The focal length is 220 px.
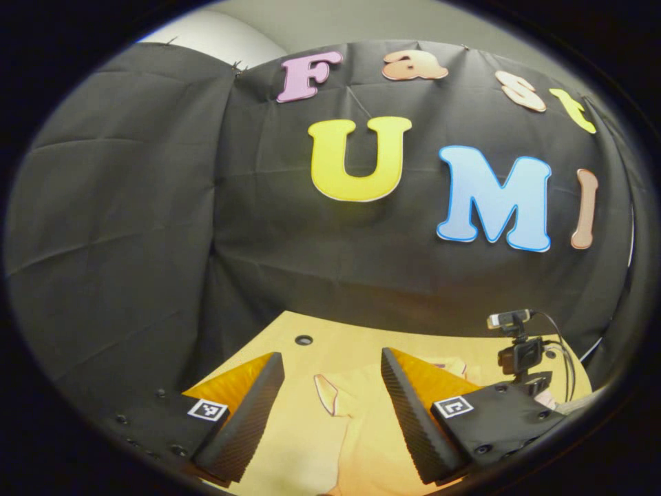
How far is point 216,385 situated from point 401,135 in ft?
2.49

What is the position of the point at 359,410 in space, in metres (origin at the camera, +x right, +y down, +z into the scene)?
(0.065, 0.406, 0.359)

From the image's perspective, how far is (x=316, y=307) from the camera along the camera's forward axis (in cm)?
78.0

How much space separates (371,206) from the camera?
2.167ft

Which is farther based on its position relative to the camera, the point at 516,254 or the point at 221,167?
the point at 221,167

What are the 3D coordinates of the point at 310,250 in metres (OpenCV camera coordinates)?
(-0.067, 0.009, 0.747)

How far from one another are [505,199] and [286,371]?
32.67 inches

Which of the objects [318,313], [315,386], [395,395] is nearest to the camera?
[395,395]

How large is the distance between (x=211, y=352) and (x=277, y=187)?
3.188ft

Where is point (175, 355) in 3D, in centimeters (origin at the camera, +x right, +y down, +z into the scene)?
(-70.2, 54.5, 70.0)

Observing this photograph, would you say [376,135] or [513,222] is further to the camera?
[376,135]

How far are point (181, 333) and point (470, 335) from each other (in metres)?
1.17

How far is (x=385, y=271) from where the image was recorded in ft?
2.23

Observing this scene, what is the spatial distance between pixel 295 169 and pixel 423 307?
2.273ft

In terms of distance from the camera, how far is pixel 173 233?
72.5cm

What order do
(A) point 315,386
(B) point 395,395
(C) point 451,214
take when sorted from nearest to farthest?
(B) point 395,395
(A) point 315,386
(C) point 451,214

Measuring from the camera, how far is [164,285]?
691mm

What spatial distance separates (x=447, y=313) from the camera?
63.0 centimetres

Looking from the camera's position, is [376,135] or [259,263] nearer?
[376,135]

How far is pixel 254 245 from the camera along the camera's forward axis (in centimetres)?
82.2

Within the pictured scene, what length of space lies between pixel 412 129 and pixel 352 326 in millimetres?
788

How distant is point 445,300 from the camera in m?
0.62

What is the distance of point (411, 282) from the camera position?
656 millimetres
